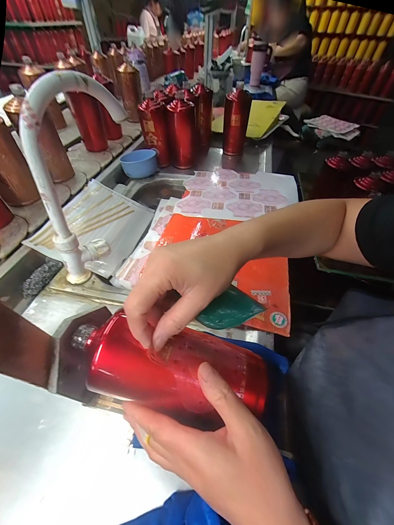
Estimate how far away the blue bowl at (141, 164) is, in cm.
65.3
